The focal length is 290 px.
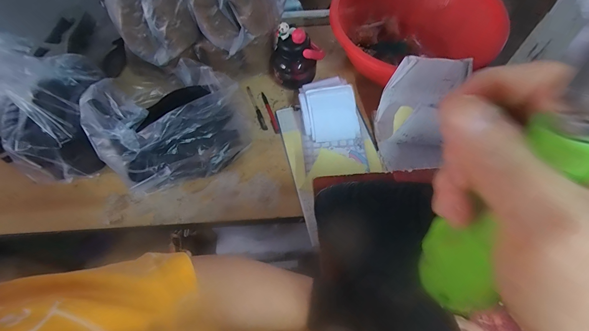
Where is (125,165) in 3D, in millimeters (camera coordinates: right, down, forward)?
(-336, 0, 574)

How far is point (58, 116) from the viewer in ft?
1.923

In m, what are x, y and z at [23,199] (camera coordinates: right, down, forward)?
(-0.632, 0.079, 0.673)

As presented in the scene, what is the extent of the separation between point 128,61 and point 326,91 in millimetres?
559

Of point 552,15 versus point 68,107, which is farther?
point 68,107

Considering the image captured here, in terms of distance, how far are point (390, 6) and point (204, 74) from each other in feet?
1.845

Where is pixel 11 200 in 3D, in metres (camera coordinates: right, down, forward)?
(-0.661, 0.081, 0.675)

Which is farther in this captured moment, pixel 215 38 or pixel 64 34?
pixel 64 34

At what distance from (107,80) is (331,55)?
57.8cm

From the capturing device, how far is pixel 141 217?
2.058ft

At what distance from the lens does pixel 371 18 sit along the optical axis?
0.845 meters

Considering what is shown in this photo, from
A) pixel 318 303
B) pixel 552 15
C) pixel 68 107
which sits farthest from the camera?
pixel 68 107

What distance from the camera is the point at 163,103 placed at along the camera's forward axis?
0.649 metres

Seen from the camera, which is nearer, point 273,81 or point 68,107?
point 68,107

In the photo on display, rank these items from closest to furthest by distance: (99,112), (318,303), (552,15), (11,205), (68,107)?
(318,303) → (552,15) → (99,112) → (68,107) → (11,205)

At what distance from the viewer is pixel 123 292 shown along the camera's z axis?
225 millimetres

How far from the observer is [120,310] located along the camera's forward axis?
209mm

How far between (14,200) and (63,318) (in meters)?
0.712

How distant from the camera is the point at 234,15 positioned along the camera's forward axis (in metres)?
0.685

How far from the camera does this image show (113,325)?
197 millimetres

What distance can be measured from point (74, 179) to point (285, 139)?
49.2 centimetres

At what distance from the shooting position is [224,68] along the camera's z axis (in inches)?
29.77

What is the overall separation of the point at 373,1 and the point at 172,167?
70.1 centimetres
